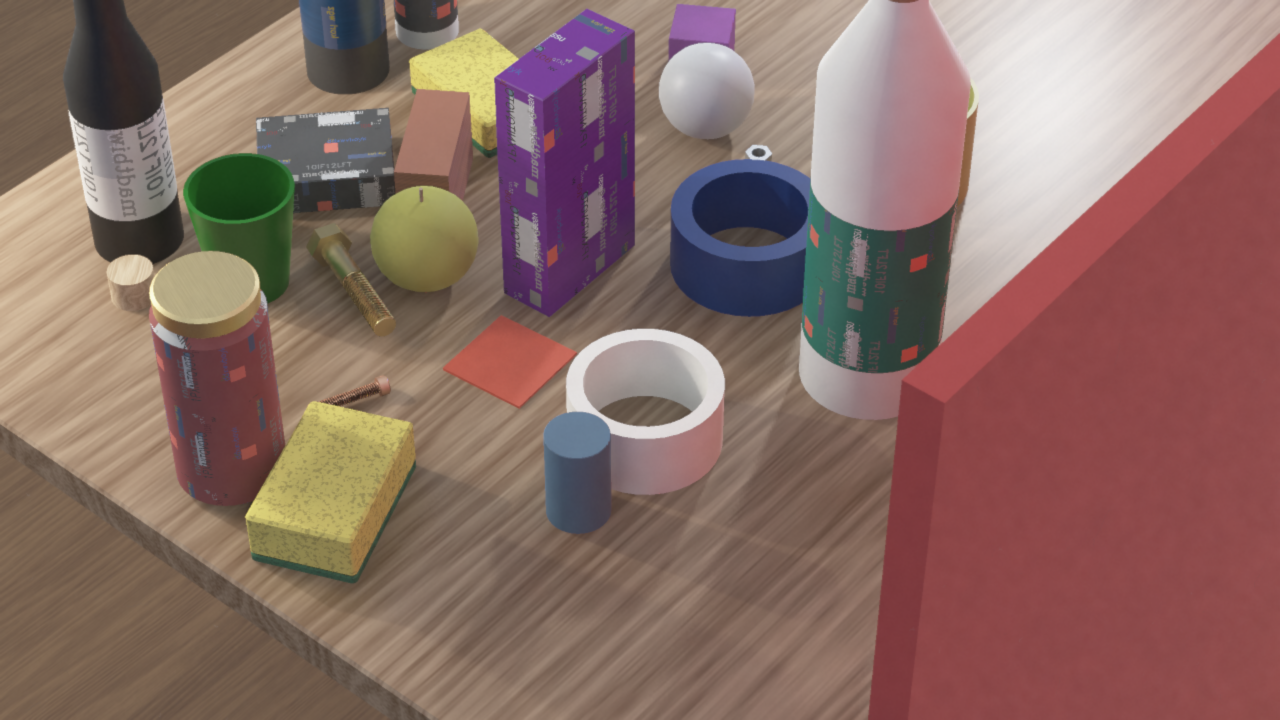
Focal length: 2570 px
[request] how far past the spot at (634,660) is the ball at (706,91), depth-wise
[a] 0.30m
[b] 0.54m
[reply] [a]
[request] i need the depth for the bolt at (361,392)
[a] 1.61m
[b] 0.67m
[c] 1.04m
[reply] [a]
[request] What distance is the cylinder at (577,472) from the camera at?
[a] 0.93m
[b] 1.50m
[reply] [b]
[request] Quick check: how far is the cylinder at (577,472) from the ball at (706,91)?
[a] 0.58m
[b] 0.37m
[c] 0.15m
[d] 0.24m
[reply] [b]
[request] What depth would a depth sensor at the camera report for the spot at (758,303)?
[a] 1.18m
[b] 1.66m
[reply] [b]
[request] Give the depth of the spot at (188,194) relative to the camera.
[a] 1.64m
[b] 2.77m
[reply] [a]
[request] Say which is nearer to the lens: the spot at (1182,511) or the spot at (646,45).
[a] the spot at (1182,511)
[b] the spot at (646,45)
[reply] [a]
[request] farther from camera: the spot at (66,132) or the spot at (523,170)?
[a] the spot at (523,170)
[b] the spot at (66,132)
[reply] [b]
